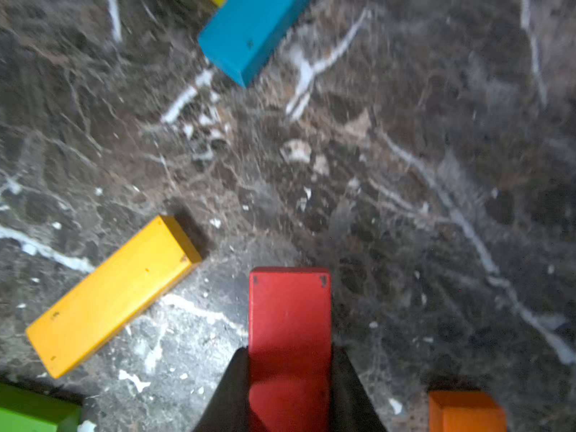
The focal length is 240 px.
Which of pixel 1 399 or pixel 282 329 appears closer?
pixel 282 329

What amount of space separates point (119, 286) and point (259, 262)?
71mm

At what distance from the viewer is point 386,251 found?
0.13m

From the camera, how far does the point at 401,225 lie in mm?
131

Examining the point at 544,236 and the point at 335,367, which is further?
the point at 544,236

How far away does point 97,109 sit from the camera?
0.466ft

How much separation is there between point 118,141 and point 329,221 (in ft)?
0.42

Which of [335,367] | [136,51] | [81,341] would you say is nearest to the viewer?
[335,367]

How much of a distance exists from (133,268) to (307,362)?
9.5cm

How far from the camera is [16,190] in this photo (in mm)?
141

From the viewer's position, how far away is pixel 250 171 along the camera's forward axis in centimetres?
13.6

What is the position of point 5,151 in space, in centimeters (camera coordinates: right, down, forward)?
(-16.8, -3.6, 14.3)

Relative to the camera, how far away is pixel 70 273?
0.14 m

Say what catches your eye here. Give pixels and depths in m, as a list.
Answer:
- long yellow bar [113, 295]: 0.120 m

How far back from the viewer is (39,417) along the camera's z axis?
0.12 meters

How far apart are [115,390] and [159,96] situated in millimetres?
158

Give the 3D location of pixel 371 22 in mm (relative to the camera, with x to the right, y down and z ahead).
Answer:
(47, -101, 138)

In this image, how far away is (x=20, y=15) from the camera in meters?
0.15
